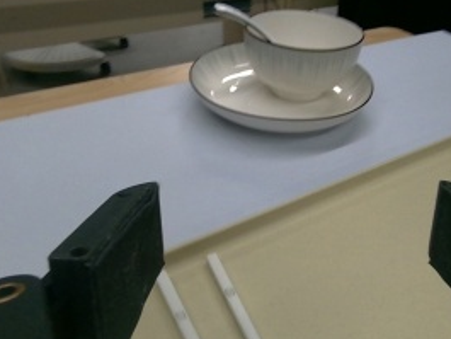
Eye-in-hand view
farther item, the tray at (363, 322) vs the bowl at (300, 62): The bowl
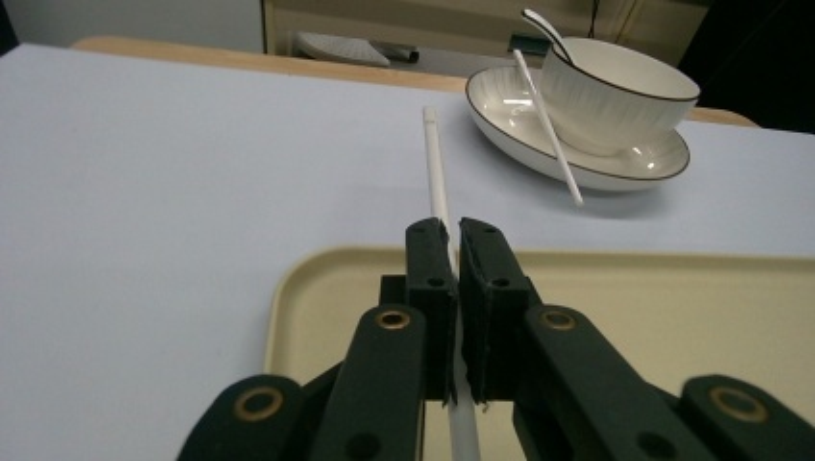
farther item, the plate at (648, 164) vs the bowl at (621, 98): The plate
